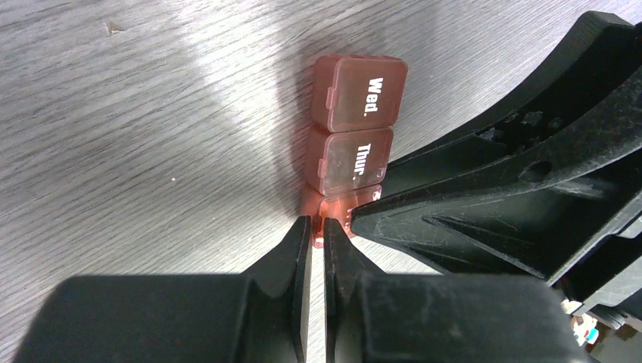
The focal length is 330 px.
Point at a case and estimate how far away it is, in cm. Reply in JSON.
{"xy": [359, 81], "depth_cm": 12.6}
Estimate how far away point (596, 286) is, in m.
0.12
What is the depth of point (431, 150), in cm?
15.6
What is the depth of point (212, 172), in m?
0.13
